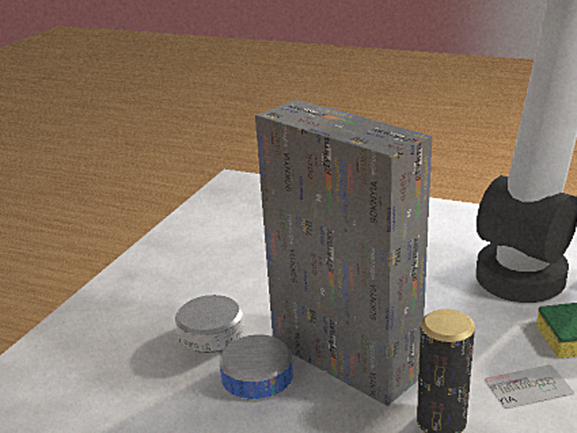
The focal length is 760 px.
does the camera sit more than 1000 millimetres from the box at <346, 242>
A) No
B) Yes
A
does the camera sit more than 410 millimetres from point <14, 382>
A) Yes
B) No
A
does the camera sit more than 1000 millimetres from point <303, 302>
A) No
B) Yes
A
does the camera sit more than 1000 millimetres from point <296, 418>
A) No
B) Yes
A
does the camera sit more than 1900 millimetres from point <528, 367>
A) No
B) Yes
A
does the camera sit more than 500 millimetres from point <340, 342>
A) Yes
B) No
A
